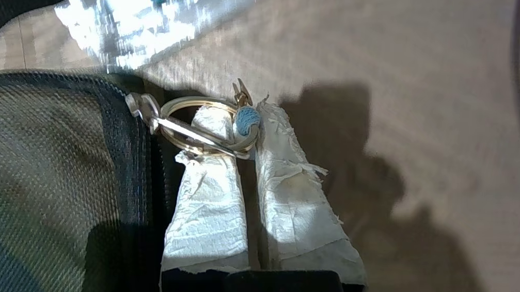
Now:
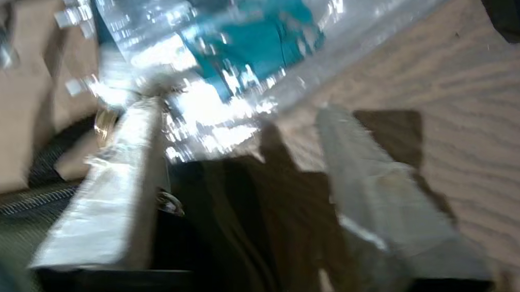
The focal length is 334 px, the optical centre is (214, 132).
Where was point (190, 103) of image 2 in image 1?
[120, 3]
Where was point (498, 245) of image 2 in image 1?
[404, 161]
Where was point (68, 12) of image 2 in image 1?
out of view
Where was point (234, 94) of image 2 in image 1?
out of view
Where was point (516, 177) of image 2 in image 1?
[428, 99]
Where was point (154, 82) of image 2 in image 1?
out of view
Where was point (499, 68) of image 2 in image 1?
out of view
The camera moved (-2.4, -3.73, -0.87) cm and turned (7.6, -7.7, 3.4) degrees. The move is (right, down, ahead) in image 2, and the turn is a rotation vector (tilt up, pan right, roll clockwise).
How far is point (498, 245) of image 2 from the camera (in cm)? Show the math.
Match in image 1: (404, 161)
Lens distortion: small
With the camera's turn undone = (404, 161) rotated by (-7.6, 7.7, -3.4) degrees = (476, 197)
Shift in y = 197 - 245 = -48 px
Pixels from centre = 197 - 132 = 65 px
Depth = (focal length × move down - pixels from centre × move ahead) / shift = (334 × (-3.73) - 65 × (-0.87)) / (-48) = (-1245.82 - (-56.55)) / (-48) = -1189.27 / (-48) = 24.8 cm
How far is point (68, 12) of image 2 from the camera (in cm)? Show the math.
Match in image 1: out of view, so can't triangulate
Depth ≈ 32.8 cm
